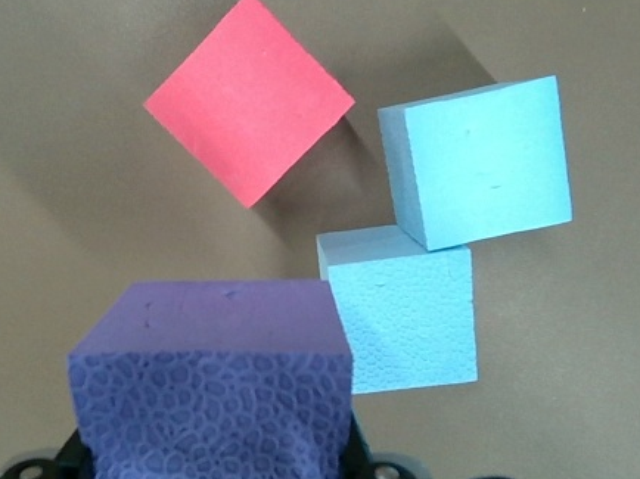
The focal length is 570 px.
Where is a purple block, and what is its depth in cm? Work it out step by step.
Location: (211, 385)
Endpoints: (78, 425), (348, 425)
Size in the image = 348 - 78 = 270 px
Physical size: about 6.0 cm
Distance = focal length * physical size / size in the image = 570 * 6.0 / 270 = 12.7 cm
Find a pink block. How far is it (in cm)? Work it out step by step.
Location: (249, 100)
Endpoints: (194, 155), (302, 47)
Size in the image = sqrt((302 - 194)^2 + (155 - 47)^2) = 153 px
Physical size: about 6.1 cm
Distance = focal length * physical size / size in the image = 570 * 6.1 / 153 = 22.7 cm
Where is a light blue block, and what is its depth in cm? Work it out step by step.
Location: (477, 159)
Endpoints: (389, 181), (563, 148)
Size in the image = sqrt((563 - 389)^2 + (181 - 148)^2) = 177 px
Physical size: about 7.6 cm
Distance = focal length * physical size / size in the image = 570 * 7.6 / 177 = 24.5 cm
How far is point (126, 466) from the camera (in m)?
0.128
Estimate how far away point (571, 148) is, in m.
0.286
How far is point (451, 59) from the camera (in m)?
0.280
